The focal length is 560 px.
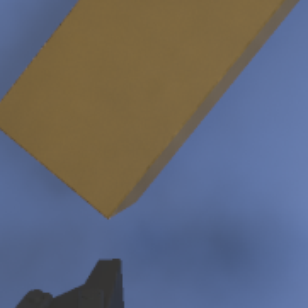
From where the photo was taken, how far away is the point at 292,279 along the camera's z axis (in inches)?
8.47

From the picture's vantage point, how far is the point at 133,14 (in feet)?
0.551

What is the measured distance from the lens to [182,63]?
0.166 meters

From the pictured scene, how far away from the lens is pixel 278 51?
21.5 cm

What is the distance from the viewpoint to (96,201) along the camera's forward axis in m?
0.170

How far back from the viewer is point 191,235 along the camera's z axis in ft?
0.722
